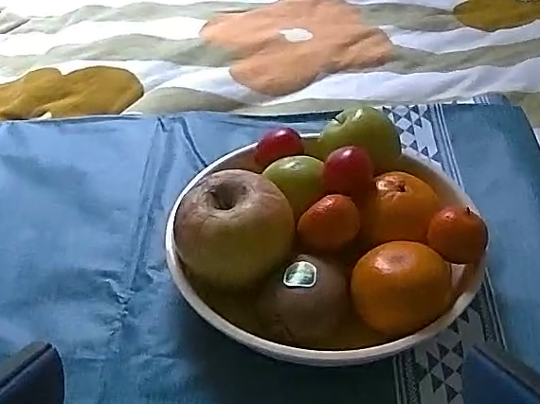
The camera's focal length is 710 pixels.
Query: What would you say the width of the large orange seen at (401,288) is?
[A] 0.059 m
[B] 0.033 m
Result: A
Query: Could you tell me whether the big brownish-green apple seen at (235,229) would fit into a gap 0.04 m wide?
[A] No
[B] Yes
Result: A
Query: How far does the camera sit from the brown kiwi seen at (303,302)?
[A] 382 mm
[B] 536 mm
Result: A
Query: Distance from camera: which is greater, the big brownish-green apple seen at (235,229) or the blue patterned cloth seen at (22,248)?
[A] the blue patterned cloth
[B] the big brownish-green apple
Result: A
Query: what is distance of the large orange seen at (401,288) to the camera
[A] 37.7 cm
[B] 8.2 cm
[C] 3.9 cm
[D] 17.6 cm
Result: A
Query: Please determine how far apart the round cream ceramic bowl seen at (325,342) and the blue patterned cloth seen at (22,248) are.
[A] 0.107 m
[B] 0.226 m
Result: B
